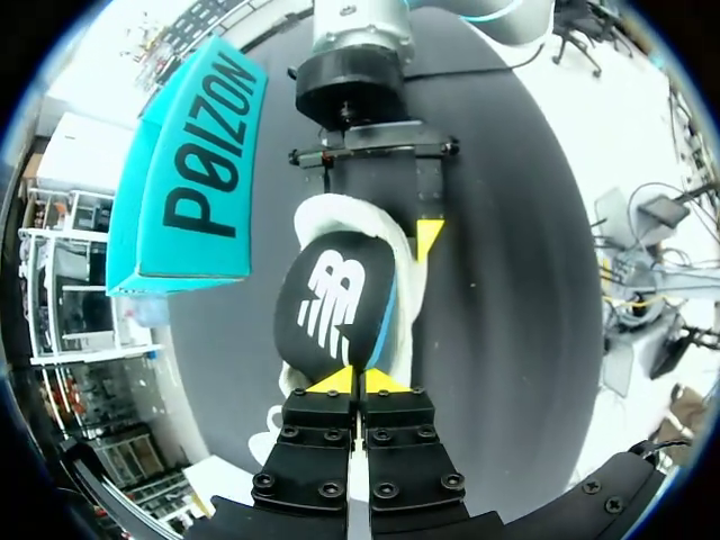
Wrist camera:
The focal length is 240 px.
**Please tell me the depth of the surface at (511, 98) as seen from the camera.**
About 17.8 centimetres

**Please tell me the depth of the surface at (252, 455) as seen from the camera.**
About 29.8 centimetres

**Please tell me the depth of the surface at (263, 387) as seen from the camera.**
About 28.1 centimetres

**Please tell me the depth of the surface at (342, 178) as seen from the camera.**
About 24.6 centimetres

